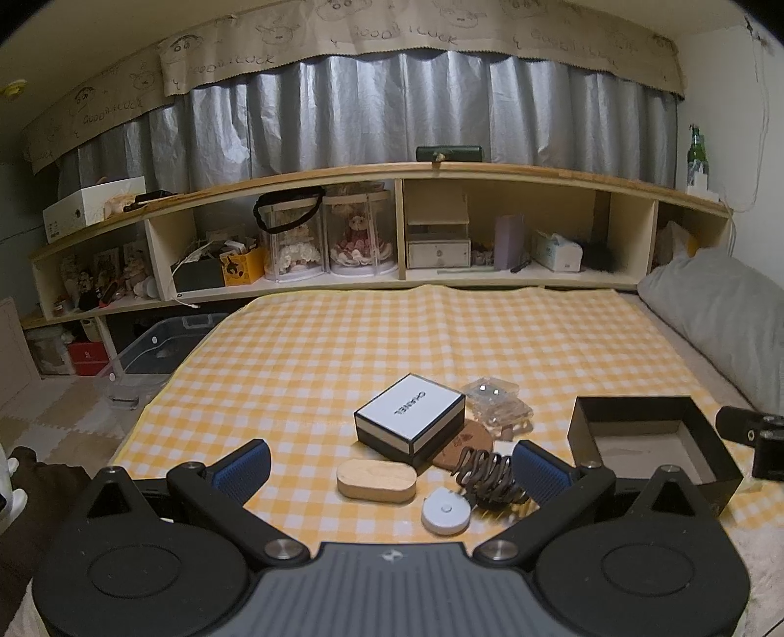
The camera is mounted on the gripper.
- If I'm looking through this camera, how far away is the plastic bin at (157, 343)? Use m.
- 0.905 m
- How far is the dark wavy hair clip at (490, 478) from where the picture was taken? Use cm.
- 36.8 cm
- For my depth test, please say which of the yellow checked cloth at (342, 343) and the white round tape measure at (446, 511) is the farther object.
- The yellow checked cloth
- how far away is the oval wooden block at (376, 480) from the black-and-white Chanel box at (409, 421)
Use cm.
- 8.6 cm
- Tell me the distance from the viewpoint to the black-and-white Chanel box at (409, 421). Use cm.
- 44.0 cm
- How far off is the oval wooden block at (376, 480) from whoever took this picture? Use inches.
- 15.5 in
